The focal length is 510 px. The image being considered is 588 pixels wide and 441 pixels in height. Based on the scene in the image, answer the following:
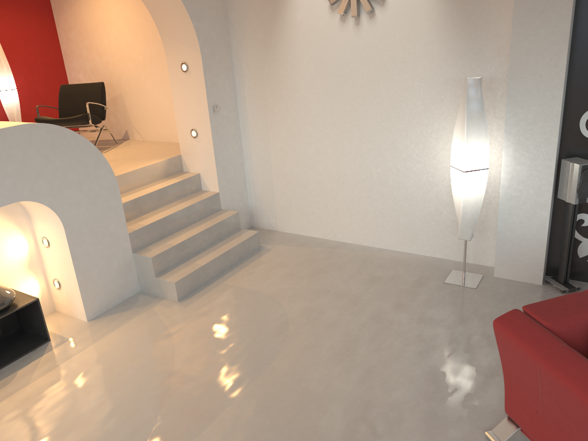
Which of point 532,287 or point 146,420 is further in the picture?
point 532,287

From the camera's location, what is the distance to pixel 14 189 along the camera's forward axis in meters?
3.73

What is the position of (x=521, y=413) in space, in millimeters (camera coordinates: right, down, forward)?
(1217, 1032, 2728)

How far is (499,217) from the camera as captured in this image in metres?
4.43

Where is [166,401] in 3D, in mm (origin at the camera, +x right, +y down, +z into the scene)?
(-847, 1200, 3374)

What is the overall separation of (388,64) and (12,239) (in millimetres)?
3615

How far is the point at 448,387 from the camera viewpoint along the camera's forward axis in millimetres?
3301

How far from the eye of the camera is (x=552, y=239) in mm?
4454

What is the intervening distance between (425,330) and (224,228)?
246 centimetres

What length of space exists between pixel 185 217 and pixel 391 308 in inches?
91.5

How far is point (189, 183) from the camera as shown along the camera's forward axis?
5.63m

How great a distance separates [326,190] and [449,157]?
54.9 inches

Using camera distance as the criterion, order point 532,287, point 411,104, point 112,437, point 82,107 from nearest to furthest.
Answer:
point 112,437 < point 532,287 < point 411,104 < point 82,107

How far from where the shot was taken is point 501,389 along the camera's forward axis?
3244mm

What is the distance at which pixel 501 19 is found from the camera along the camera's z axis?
4.09 metres

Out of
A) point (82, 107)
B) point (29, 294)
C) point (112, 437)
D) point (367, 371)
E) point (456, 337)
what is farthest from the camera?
point (82, 107)

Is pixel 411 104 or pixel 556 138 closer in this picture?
pixel 556 138

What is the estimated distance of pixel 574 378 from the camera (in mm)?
2301

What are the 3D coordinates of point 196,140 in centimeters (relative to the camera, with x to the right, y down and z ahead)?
(-108, -88, 561)

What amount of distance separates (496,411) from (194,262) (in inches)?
117

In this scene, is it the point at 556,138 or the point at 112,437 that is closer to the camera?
the point at 112,437

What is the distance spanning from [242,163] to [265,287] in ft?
5.95

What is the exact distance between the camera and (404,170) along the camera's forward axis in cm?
497
